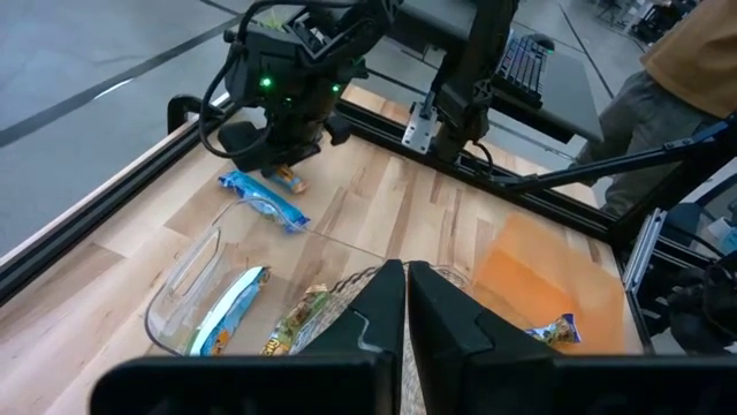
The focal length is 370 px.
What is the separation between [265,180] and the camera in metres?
0.54

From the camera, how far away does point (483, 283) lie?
1.737 feet

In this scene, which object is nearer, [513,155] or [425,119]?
[425,119]

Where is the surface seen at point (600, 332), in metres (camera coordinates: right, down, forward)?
(0.306, 0.162, 0.494)

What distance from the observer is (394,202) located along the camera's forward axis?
1.948 ft

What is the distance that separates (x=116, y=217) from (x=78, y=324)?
0.13m

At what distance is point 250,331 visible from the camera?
1.261 ft

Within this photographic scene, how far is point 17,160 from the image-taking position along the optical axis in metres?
1.39

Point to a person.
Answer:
(679, 80)

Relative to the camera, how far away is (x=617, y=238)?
685 mm

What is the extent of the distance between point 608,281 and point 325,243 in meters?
0.41

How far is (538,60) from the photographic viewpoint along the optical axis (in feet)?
3.43

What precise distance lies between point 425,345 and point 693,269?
2.773ft

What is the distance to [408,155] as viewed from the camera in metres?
0.69

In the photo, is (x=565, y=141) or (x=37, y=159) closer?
(x=565, y=141)

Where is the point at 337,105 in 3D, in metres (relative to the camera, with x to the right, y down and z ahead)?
(-0.064, -0.201, 0.710)

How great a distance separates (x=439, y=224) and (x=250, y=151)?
0.31 meters

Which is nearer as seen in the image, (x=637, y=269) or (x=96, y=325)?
(x=96, y=325)
